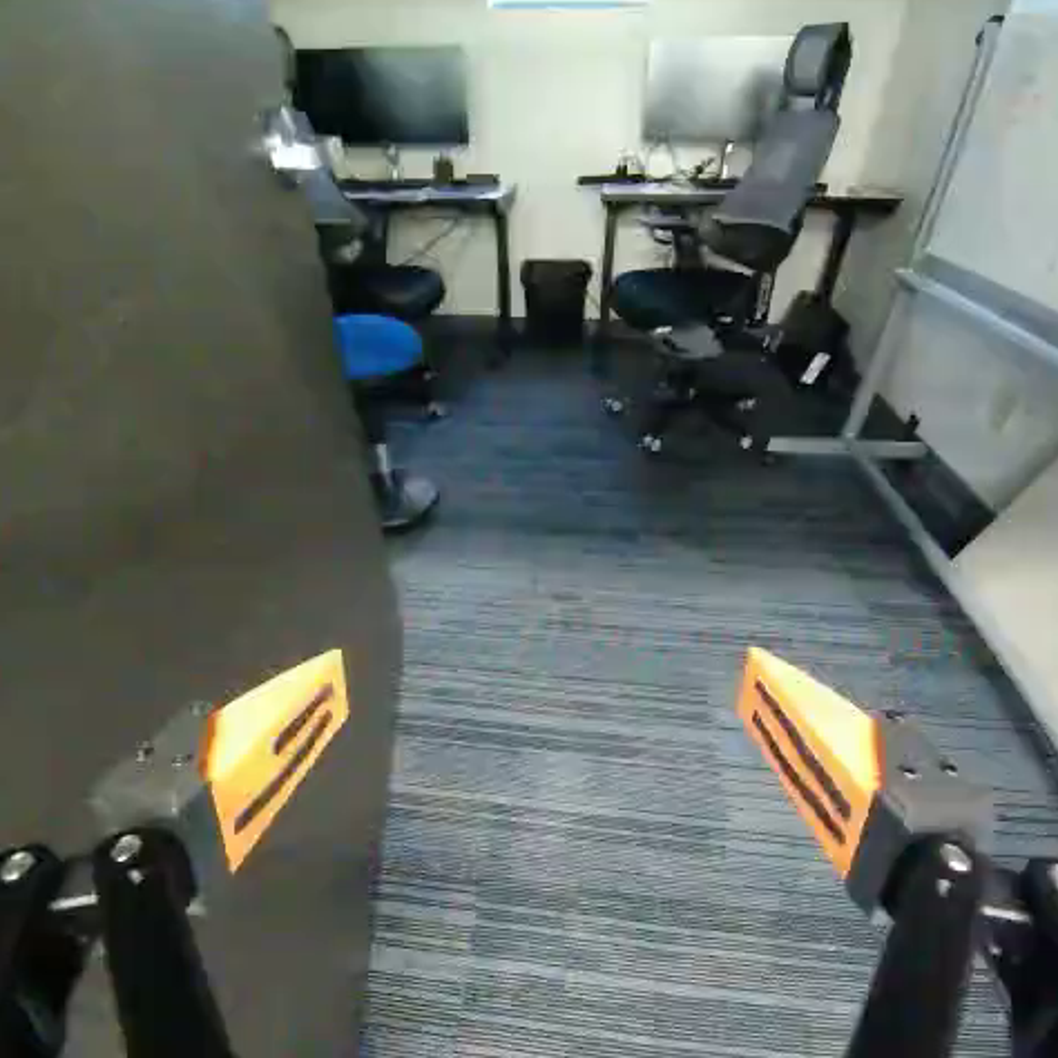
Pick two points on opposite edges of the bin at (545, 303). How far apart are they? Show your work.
Physical size ≈ 30.9 cm
Opposite edges: (525, 303), (583, 303)
Apparent size = 583 - 525 = 58 px
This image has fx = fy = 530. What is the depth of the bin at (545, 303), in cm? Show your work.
Distance = focal length × physical size / apparent size = 530 × 30.9 / 58 = 282.4 cm
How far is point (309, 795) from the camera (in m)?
0.607
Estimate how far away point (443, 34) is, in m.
2.340
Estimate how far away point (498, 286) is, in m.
2.884
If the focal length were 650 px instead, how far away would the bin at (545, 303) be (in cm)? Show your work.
Distance = focal length × physical size / apparent size = 650 × 30.9 / 58 = 346.3 cm
